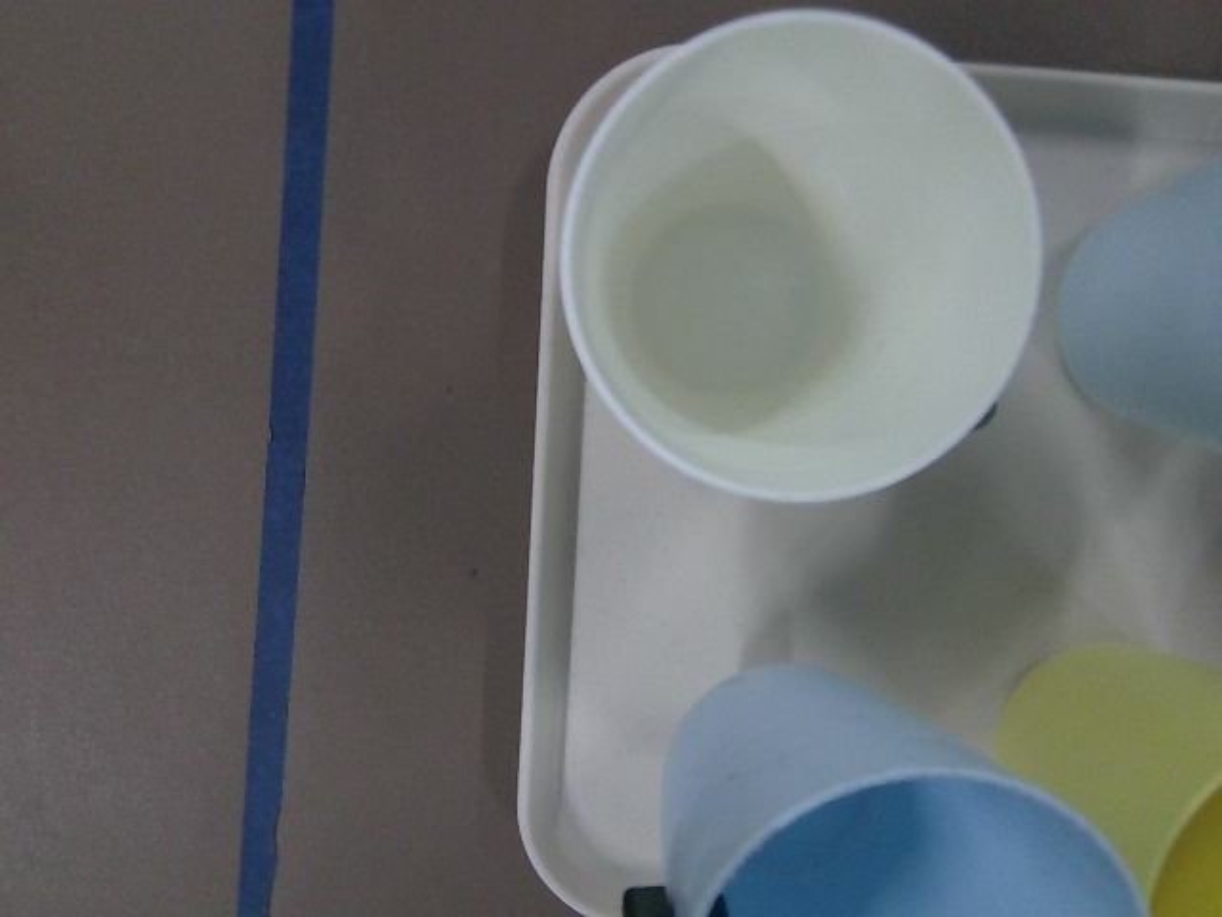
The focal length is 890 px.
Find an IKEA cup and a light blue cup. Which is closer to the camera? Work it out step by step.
IKEA cup: pixel (799, 224), depth ~ 21.7 cm
Light blue cup: pixel (816, 801), depth ~ 14.4 cm
Depths: 14.4 < 21.7
Closer to the camera: light blue cup
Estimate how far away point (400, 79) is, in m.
0.22
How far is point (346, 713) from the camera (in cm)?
23.4
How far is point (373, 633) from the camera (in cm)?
23.2
